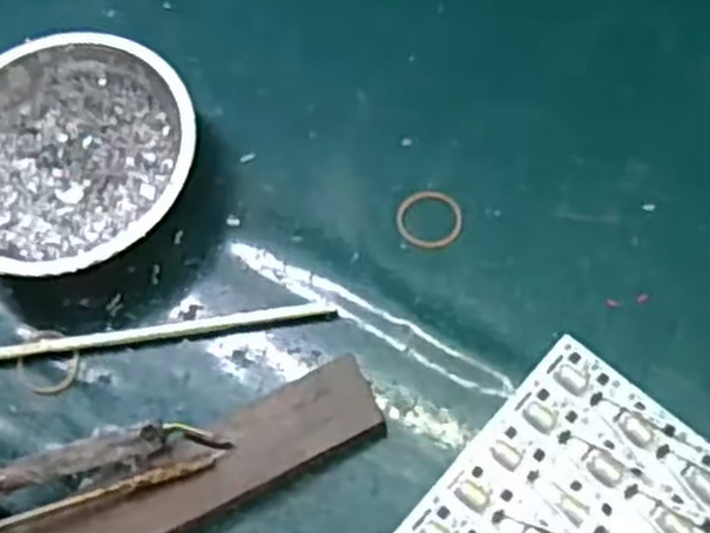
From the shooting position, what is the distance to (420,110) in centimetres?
47.4

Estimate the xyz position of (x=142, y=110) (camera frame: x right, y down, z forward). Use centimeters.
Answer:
(-10.8, -7.9, 47.8)

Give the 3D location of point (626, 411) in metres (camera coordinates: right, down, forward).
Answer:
(0.118, 0.063, 0.404)

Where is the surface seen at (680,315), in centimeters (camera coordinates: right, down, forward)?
(14.8, 2.2, 42.1)

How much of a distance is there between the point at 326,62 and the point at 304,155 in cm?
5.7

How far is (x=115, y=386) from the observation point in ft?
1.422

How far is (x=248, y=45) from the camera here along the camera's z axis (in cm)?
50.5

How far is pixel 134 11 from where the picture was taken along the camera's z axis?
51.9cm

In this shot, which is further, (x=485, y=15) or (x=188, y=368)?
(x=485, y=15)

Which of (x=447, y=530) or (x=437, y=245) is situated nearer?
(x=447, y=530)

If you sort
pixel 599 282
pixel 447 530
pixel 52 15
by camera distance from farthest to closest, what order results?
pixel 52 15 → pixel 599 282 → pixel 447 530

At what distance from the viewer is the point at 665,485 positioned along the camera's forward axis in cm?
39.1

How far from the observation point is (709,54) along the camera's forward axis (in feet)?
1.545

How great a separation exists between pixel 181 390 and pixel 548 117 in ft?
0.730

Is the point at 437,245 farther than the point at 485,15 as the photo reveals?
No

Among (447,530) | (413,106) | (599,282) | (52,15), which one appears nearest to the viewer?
(447,530)

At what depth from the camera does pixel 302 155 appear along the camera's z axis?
47.3cm

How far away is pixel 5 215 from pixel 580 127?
0.287 metres

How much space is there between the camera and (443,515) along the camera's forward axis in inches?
15.54

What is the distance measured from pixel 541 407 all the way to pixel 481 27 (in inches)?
8.07

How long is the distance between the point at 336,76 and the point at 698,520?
0.276 meters

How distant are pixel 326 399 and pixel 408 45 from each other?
0.645ft

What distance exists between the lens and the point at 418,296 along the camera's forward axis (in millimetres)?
438
